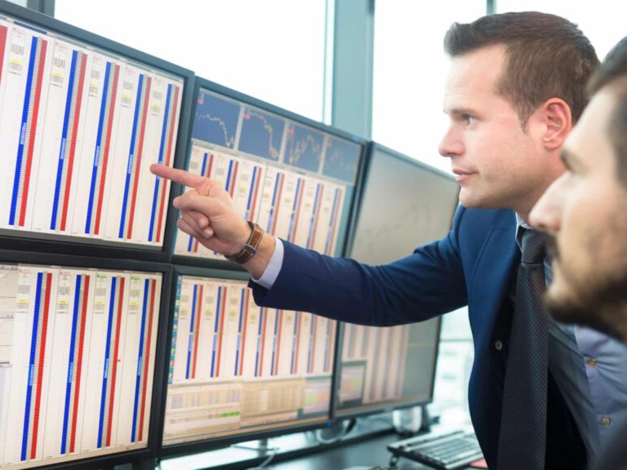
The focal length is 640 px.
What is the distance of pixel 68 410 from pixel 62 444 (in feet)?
0.18

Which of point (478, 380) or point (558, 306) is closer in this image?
point (558, 306)

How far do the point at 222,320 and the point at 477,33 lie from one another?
785 millimetres

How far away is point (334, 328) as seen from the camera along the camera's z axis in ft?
5.19

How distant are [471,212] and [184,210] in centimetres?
69

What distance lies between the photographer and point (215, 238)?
1197mm

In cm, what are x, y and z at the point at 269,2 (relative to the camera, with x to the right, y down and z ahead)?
(-14, -74, 205)

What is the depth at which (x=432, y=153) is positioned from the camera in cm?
275

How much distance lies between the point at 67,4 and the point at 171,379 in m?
0.85

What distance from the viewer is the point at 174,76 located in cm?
118

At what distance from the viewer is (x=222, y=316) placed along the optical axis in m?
1.32

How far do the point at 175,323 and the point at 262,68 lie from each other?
103 cm

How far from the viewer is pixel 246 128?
1319 millimetres

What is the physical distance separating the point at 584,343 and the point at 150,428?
0.82 metres

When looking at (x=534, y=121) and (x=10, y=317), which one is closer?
(x=10, y=317)

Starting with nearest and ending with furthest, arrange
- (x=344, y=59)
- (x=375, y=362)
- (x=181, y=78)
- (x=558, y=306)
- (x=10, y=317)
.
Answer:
(x=558, y=306), (x=10, y=317), (x=181, y=78), (x=375, y=362), (x=344, y=59)

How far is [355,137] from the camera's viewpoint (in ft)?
5.22

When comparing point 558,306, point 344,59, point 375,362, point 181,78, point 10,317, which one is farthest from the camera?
point 344,59

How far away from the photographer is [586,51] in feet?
4.23

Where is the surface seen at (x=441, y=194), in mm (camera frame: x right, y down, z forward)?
(403, -127, 1997)

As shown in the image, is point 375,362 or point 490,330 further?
point 375,362

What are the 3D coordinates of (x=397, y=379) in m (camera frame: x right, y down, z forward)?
(0.24, 0.42, 1.84)

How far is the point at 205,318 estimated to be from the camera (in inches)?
50.4
